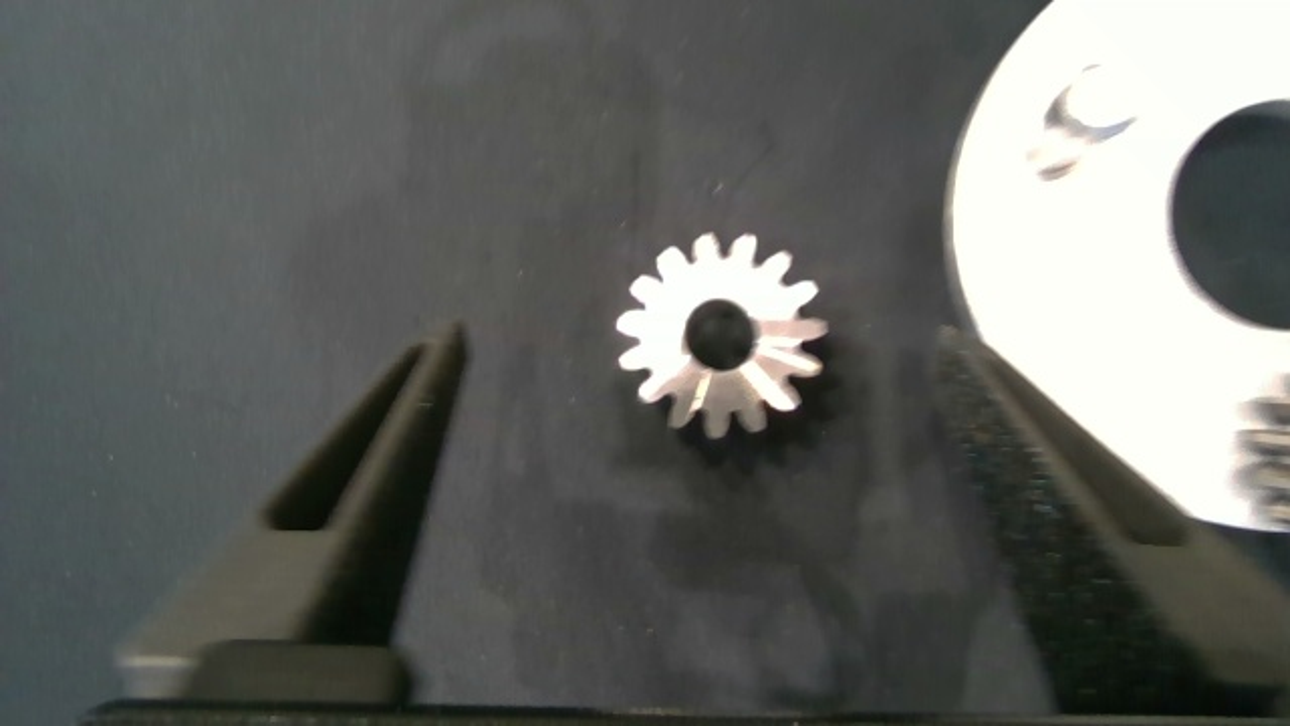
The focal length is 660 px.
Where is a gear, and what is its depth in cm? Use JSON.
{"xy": [718, 329], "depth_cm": 15.7}
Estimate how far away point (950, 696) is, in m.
0.15
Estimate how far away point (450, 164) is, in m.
0.17
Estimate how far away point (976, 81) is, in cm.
15.6
